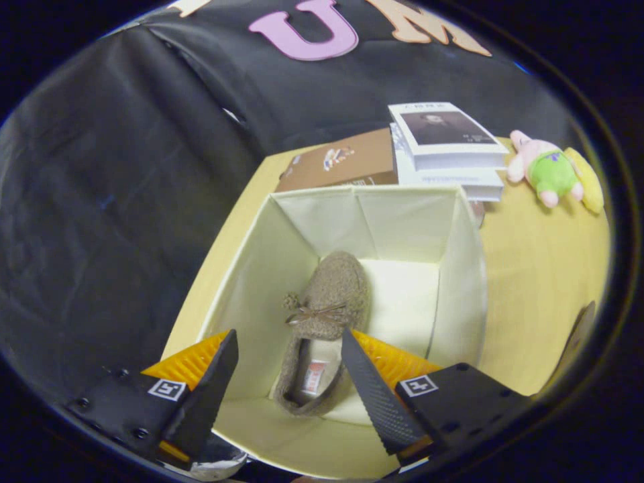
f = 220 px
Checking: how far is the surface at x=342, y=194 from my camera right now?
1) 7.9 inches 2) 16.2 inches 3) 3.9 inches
1) 7.9 inches
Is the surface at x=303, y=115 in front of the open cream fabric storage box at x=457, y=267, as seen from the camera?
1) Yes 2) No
2) No
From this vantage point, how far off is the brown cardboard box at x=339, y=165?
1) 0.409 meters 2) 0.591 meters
1) 0.409 meters
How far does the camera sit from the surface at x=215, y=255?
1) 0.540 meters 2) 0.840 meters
1) 0.540 meters
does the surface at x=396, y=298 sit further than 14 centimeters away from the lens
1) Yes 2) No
1) Yes
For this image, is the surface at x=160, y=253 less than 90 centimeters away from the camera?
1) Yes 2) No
1) Yes
